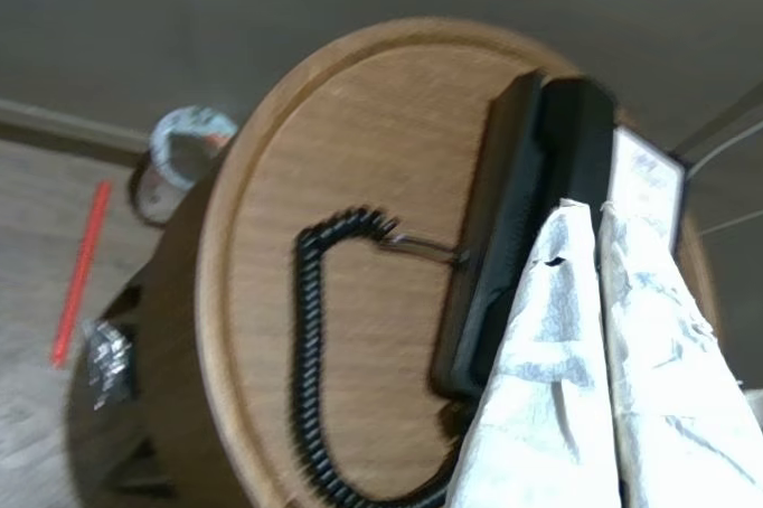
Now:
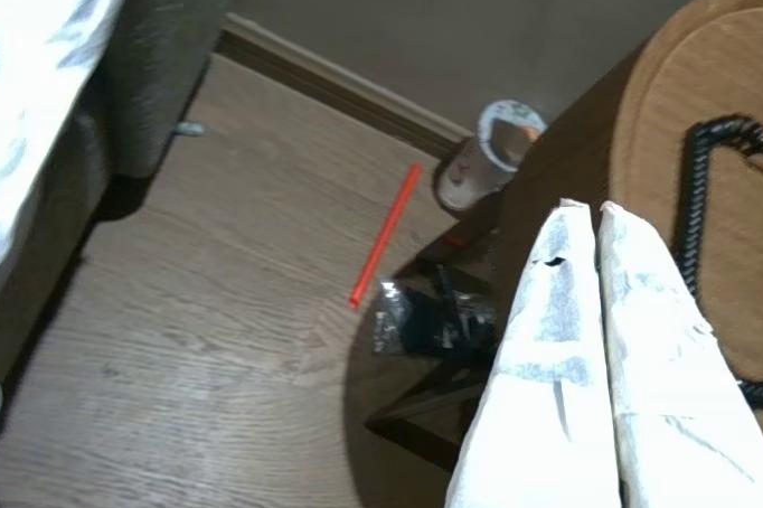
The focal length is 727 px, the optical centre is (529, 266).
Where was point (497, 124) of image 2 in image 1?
[174, 140]
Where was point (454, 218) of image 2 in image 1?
[165, 233]
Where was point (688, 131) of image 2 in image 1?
[296, 240]
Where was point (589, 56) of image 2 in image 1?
[256, 59]
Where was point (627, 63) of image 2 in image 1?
[214, 171]
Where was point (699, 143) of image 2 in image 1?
[307, 256]
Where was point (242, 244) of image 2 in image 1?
out of view
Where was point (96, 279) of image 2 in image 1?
out of view
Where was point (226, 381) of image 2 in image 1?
out of view
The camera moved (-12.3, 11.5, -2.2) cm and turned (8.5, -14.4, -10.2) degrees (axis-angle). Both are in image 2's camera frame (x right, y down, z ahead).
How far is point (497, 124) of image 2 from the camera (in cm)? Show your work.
Match in image 1: (174, 140)
Lens distortion: small
Without the rotation = (174, 140) rotated by (-8.5, 14.4, 10.2) degrees = (398, 215)
Disparity in x = 398 - 497 = -99 px
Pixels from centre = 398 - 529 = -131 px
Depth = (focal length * move right - pixels from centre * move ahead) / disparity = (727 * (-12.3) - (-131) * (-2.2)) / (-99) = (-8942.1 - 288.2) / (-99) = -9230.3 / (-99) = 93.2 cm
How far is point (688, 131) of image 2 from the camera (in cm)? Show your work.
Match in image 1: (296, 240)
Lens distortion: small
Without the rotation = (296, 240) rotated by (-8.5, 14.4, 10.2) degrees = (484, 324)
Disparity in x = 484 - 688 = -204 px
Pixels from centre = 484 - 529 = -45 px
Depth = (focal length * move right - pixels from centre * move ahead) / disparity = (727 * (-12.3) - (-45) * (-2.2)) / (-204) = (-8942.1 - 99) / (-204) = -9041.1 / (-204) = 44.3 cm
